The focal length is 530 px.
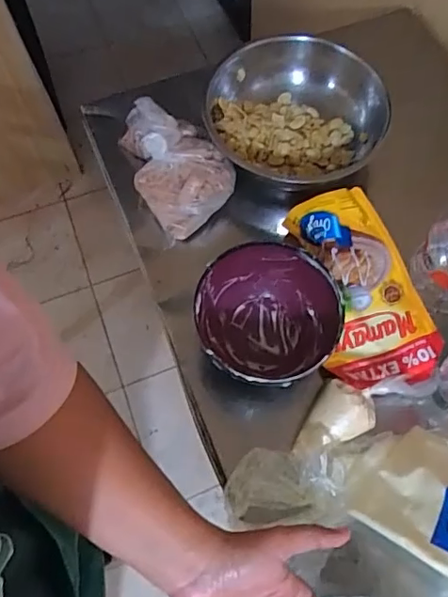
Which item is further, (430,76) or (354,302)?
(430,76)

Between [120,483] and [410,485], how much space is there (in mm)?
306

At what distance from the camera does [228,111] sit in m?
0.773

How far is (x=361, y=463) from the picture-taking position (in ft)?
1.919

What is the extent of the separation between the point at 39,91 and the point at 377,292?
3.474 feet

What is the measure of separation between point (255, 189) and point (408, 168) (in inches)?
11.83

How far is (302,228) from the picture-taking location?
67.2cm

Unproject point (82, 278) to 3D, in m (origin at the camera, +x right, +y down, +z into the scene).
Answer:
(-0.394, -0.057, 1.497)

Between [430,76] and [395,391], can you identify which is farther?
[430,76]

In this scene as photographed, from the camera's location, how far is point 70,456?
1.195 ft

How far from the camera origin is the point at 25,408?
0.343m

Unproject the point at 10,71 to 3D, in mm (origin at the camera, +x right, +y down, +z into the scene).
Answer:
(-509, -542, 1251)

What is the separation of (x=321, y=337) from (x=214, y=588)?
305 mm

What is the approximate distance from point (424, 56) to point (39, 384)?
81.9 cm

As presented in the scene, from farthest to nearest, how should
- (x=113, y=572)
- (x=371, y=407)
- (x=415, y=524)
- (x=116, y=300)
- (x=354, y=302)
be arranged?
(x=116, y=300) → (x=113, y=572) → (x=354, y=302) → (x=371, y=407) → (x=415, y=524)

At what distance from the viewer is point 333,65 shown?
0.755m

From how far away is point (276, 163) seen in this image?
2.522 ft

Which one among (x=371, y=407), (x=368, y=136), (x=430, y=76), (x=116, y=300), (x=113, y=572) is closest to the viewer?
(x=371, y=407)

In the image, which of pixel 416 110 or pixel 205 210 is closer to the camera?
pixel 205 210

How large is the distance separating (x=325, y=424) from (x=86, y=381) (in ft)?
1.009

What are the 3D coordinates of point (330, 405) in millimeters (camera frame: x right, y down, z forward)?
(118, 118, 593)

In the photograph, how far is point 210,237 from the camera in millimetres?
747

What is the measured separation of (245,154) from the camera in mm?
755
